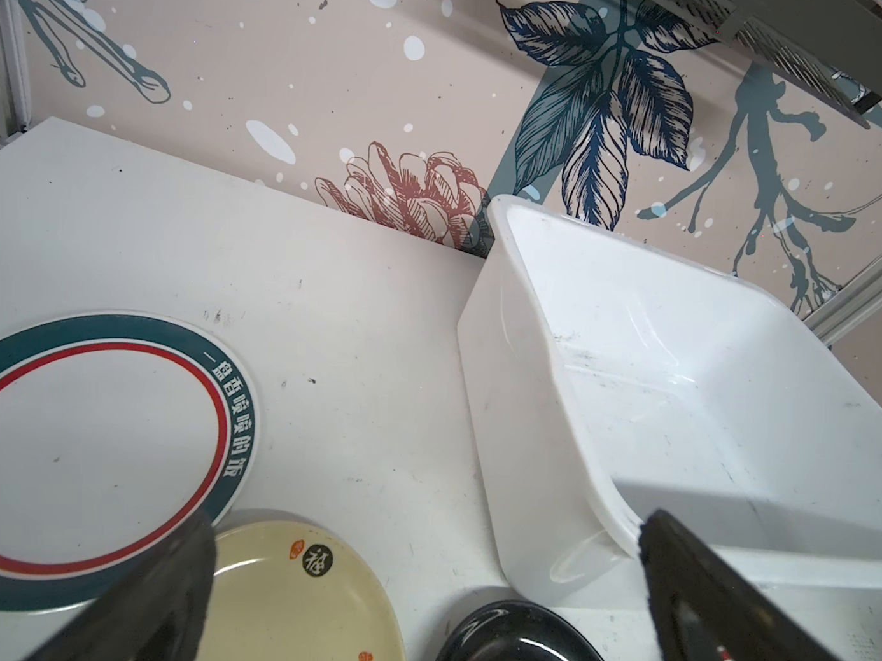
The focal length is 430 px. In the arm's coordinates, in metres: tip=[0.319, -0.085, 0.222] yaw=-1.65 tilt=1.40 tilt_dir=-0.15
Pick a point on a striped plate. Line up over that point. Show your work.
Striped plate: at (82, 455)
Where the gripper would land: below the picture
Error right in the picture: about -0.137 m
Error up in the picture: about 0.110 m
Picture right, in the arm's axes = (cos(yaw), sin(yaw)) = (cos(-1.65), sin(-1.65)) = (-0.079, -0.997)
Picture up, in the arm's axes = (-sin(yaw), cos(yaw)) = (0.997, -0.079)
Move = error right * picture right + error up * picture up = -0.137 * (-0.079, -0.997) + 0.110 * (0.997, -0.079) = (0.120, 0.128) m
Target = tip + move = (0.319, -0.085) + (0.120, 0.128) = (0.439, 0.043) m
Distance to move = sqrt(0.120^2 + 0.128^2) = 0.175 m
Lined up before moving (within 0.02 m)? 0.175 >= 0.02, so no
